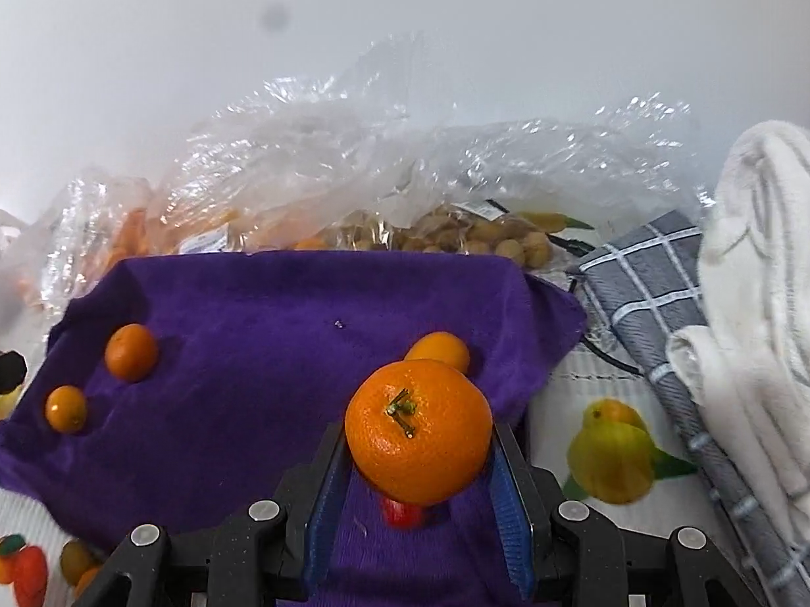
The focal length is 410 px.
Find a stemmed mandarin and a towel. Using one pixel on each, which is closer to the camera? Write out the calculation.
Stemmed mandarin: at (418, 440), depth: about 9.6 cm
Towel: at (279, 331), depth: about 26.0 cm
Compare the depths: 9.6 < 26.0
Answer: stemmed mandarin
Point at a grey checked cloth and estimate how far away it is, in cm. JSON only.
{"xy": [661, 311], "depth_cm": 20.9}
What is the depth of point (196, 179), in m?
0.292
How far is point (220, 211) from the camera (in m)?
0.295
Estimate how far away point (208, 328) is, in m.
0.265
